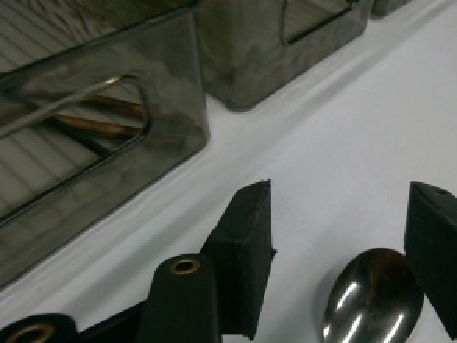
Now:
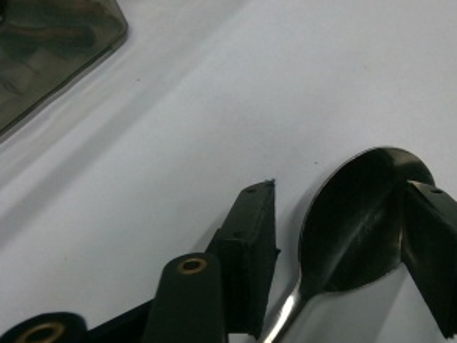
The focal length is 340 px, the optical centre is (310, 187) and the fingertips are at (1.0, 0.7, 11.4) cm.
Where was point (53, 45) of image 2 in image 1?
[160, 149]
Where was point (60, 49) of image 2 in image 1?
[163, 151]
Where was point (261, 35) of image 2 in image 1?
[307, 152]
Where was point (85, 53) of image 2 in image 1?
[176, 156]
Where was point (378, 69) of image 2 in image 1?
[394, 187]
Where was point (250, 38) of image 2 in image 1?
[299, 154]
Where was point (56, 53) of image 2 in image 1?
[159, 155]
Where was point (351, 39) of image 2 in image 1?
[376, 163]
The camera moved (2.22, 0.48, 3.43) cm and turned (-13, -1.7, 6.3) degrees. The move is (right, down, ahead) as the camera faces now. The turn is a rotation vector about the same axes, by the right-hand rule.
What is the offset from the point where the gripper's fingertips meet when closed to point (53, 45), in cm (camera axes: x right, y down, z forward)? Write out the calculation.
In image 1: (160, 149)
Lens distortion: small
With the camera's turn undone = (160, 149) rotated by (13, 1.7, -6.3) degrees = (158, 86)
Disparity in x = 158 - 53 = 105 px
Pixels from centre = 158 - 310 = -152 px
Depth = (focal length * move right - pixels from centre * move ahead) / disparity = (340 * 2.22 - (-152) * 3.43) / 105 = (754.8 - (-521.36)) / 105 = 1276.16 / 105 = 12.2 cm
Right of the camera = (x - centre x) * depth / focal length = (53 - 310) * 12.2 / 340 = -9.2 cm
Down from the camera = (y - centre y) * depth / focal length = (45 - 187) * 12.2 / 340 = -5.1 cm
From the fingertips = (right, down, depth) - fingertips = (-9.2, -5.1, 12.2) - (1.0, 0.7, 11.4) = (-10.2, -5.8, 0.8) cm
Between the fingers? no
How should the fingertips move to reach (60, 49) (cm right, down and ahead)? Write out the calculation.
In image 1: (163, 151)
Lens distortion: small
With the camera's turn undone = (163, 151) rotated by (13, 1.7, -6.3) degrees = (161, 88)
Disparity in x = 161 - 60 = 101 px
Pixels from centre = 161 - 310 = -149 px
Depth = (focal length * move right - pixels from centre * move ahead) / disparity = (340 * 2.22 - (-149) * 3.43) / 101 = (754.8 - (-511.07)) / 101 = 1265.87 / 101 = 12.5 cm
Right of the camera: about -9.3 cm
Down from the camera: about -5.2 cm
From the fingertips = (right, down, depth) - fingertips = (-9.3, -5.2, 12.5) - (1.0, 0.7, 11.4) = (-10.3, -5.9, 1.1) cm
Between the fingers? no
